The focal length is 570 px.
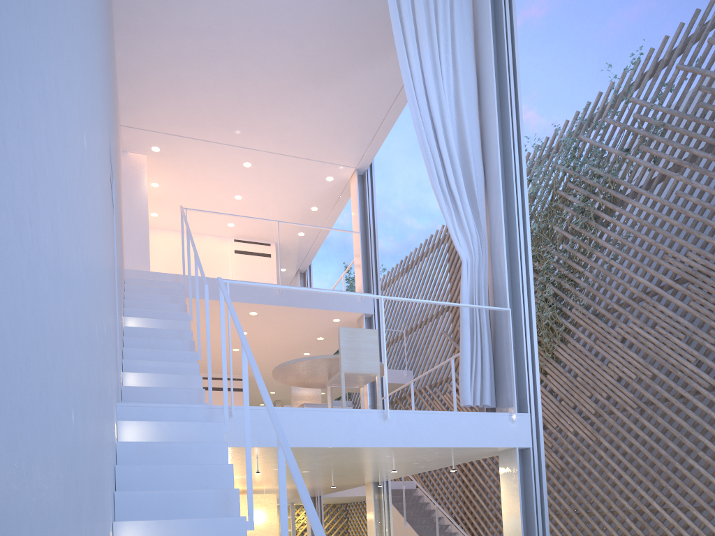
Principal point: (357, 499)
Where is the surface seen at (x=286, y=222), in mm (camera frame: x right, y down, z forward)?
(-531, -2070, 4308)

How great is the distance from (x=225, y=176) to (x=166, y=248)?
1.07 meters

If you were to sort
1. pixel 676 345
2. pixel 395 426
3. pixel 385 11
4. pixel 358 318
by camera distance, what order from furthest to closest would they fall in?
pixel 358 318
pixel 676 345
pixel 385 11
pixel 395 426

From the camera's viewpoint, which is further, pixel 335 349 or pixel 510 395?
pixel 335 349

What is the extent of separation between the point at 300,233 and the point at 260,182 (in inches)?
34.4

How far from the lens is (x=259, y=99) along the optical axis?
379cm

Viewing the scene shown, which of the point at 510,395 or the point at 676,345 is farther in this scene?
the point at 676,345

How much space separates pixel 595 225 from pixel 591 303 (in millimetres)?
590

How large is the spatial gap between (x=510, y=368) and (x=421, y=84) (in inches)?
57.0

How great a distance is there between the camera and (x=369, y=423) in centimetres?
246

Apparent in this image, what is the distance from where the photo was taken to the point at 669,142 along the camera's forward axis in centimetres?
389

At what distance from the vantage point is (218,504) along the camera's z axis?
5.86 feet

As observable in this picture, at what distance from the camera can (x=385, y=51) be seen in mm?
3456

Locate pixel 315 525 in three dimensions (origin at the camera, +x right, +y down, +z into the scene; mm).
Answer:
(-76, 48, 1055)

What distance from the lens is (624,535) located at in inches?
171

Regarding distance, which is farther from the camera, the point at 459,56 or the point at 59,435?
the point at 459,56

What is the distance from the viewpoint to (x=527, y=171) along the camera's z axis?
5.17 meters

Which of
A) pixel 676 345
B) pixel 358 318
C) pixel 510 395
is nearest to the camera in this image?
pixel 510 395

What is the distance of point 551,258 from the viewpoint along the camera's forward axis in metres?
4.88

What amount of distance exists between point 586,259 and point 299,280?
10.0ft

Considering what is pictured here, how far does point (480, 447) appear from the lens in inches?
104

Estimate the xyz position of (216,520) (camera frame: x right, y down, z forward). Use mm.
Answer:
(-410, 64, 1673)

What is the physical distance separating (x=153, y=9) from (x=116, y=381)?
7.99 ft
